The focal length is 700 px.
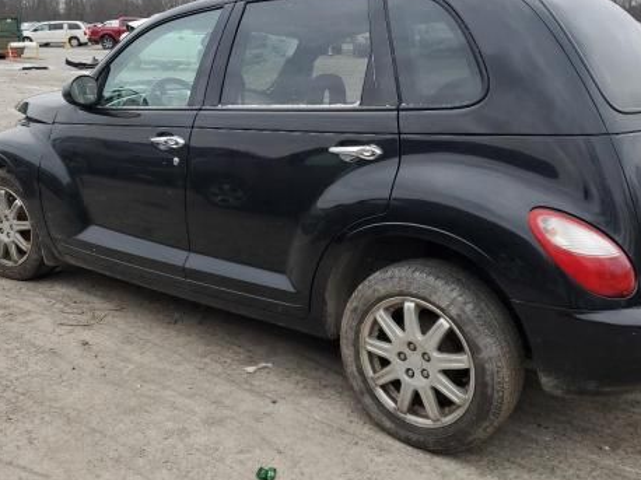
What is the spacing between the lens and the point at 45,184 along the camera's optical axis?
4114 millimetres

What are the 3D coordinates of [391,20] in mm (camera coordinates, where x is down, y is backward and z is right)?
(-899, -2828, 289)

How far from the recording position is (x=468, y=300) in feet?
8.29

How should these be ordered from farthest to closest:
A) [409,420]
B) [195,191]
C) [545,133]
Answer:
1. [195,191]
2. [409,420]
3. [545,133]

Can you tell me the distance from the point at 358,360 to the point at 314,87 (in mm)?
1184

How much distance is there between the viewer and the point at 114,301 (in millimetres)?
4335

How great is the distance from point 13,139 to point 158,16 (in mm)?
1304

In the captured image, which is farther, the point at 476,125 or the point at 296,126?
the point at 296,126

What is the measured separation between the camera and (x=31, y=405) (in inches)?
125

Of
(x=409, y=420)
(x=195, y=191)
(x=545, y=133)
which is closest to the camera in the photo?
(x=545, y=133)

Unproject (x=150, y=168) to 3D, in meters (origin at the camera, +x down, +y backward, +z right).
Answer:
(-0.36, -3.55, -0.85)

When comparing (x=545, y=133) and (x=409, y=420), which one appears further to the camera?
(x=409, y=420)

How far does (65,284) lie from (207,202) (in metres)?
1.73

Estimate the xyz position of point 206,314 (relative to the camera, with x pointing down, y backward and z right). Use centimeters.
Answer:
(43, -413, -66)

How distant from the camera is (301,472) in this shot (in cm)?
268

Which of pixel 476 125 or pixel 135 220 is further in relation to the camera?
pixel 135 220

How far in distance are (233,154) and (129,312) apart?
1.46 meters

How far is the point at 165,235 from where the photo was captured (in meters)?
3.60

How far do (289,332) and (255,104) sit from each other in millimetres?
1316

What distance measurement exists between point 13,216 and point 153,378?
174 cm

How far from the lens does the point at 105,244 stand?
12.8ft

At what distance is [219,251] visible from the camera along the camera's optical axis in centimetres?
337

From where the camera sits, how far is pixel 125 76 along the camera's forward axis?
3883 mm
